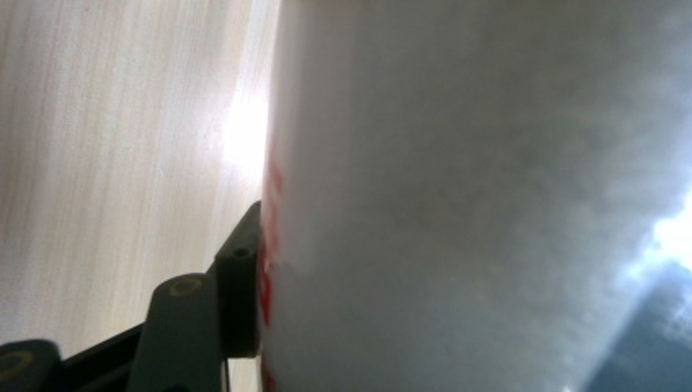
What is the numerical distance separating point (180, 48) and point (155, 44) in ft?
0.051

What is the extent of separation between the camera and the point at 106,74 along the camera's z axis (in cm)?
14.1

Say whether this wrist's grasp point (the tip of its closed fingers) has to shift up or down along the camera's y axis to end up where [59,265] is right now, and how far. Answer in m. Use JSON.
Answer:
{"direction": "down", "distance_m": 0.021}

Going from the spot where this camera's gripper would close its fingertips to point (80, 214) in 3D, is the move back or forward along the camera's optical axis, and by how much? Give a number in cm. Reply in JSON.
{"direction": "forward", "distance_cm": 3.0}

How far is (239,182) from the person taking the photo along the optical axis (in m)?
0.250

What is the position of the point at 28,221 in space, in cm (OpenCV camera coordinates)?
(-11.2, 0.9, 12.5)

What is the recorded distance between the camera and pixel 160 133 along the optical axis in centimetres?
17.4

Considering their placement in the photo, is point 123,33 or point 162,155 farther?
point 162,155

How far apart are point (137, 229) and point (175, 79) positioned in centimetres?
7.6

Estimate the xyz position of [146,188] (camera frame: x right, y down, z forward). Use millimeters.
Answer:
(-97, -3, 172)

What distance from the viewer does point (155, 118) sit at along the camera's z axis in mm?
169

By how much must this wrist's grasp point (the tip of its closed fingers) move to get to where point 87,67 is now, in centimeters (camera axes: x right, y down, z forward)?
(-10.7, -5.5, 2.1)

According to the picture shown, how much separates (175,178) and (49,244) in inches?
2.59

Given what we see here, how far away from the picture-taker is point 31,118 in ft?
0.392

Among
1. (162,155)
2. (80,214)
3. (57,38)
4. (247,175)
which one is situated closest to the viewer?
(57,38)

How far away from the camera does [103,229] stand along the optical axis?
0.504ft

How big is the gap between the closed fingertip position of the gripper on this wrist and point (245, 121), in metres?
0.162

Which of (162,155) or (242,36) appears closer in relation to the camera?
(162,155)

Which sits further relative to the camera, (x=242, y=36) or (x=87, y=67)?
(x=242, y=36)

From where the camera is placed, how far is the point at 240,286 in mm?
85

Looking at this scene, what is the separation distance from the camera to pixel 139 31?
5.95 inches

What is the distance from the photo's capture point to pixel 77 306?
0.149 meters

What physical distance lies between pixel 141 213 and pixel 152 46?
78mm

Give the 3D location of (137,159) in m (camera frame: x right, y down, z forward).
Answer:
(-0.096, -0.017, 0.164)

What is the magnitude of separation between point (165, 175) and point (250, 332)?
128 mm

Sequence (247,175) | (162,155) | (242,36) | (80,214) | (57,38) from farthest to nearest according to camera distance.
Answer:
(247,175) → (242,36) → (162,155) → (80,214) → (57,38)
